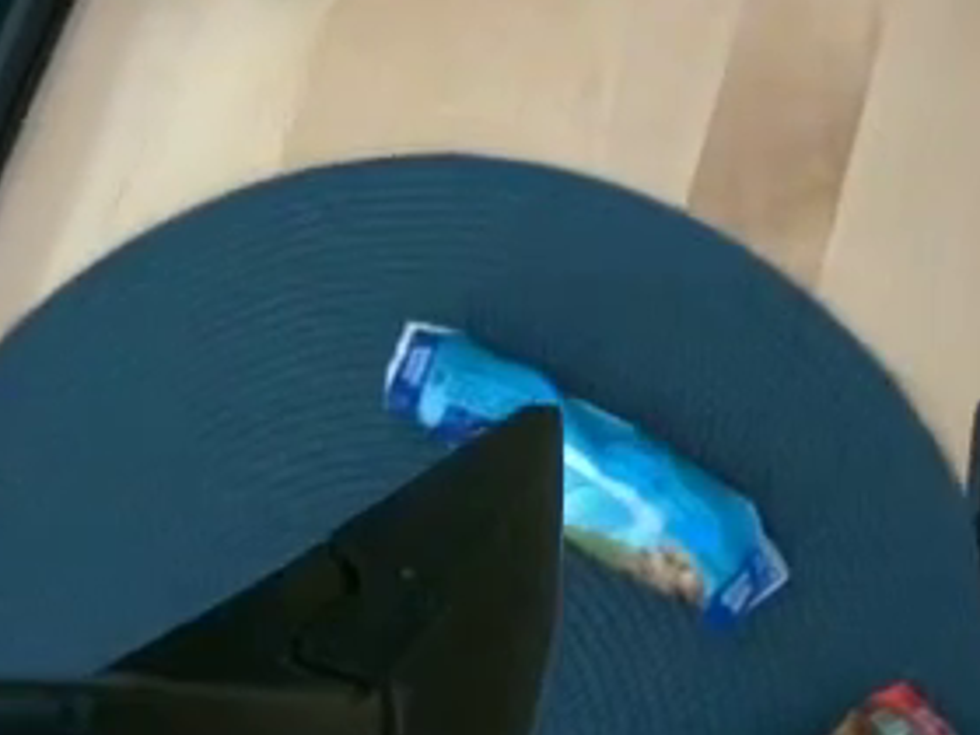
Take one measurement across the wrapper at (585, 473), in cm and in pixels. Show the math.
Physical size ≈ 13.0 cm
Endpoints: (393, 354), (770, 589)
Size in pixels = √((770 − 393)² + (589 − 354)²) = 444 px
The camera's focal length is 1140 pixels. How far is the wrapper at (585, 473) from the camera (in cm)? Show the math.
Distance from the camera = focal length × physical size / size in pixels = 1140 × 13.0 / 444 = 33.4 cm
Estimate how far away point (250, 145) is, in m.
0.396
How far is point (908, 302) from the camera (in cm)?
35.8
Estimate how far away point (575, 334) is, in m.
0.364
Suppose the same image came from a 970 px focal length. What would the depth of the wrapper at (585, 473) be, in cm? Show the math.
Distance from the camera = focal length × physical size / size in pixels = 970 × 13.0 / 444 = 28.4 cm
